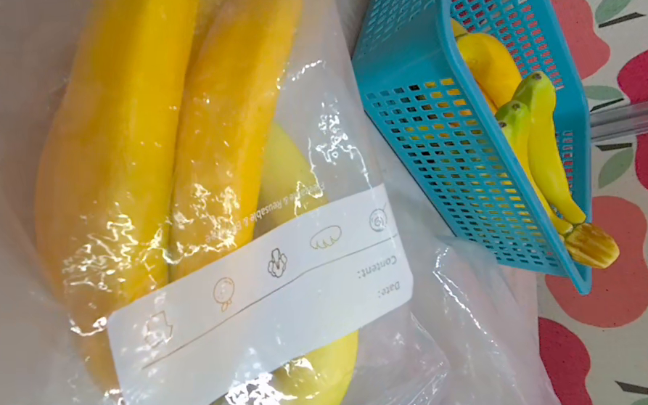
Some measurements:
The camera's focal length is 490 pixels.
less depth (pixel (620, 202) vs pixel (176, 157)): pixel (176, 157)
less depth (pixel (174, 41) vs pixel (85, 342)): pixel (85, 342)
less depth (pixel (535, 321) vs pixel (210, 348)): pixel (210, 348)
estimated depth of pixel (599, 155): 0.869 m
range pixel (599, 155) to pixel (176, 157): 0.855 m
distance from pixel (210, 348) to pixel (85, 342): 0.041 m
